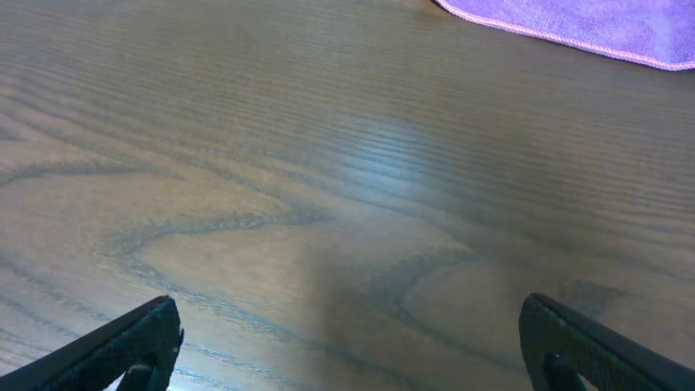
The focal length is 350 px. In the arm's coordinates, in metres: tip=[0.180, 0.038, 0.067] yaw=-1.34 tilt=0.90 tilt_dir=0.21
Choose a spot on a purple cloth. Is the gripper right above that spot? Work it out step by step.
Purple cloth: pixel (633, 30)
Going straight down, the gripper lands at: (340, 345)
Gap right in the picture ≈ 0.207 m
Gap up in the picture ≈ 0.207 m
Picture right, in the arm's axes = (cos(yaw), sin(yaw)) = (cos(-1.34), sin(-1.34)) = (0.229, -0.973)
Picture up, in the arm's axes = (-sin(yaw), cos(yaw)) = (0.973, 0.229)
Move = gap right * picture right + gap up * picture up = 0.207 * (0.229, -0.973) + 0.207 * (0.973, 0.229) = (0.249, -0.154) m
Goal = tip + move = (0.180, 0.038) + (0.249, -0.154) = (0.429, -0.116) m
Distance to move = sqrt(0.249^2 + (-0.154)^2) = 0.293 m
Lined up (within 0.02 m)? 0.293 >= 0.02, so no
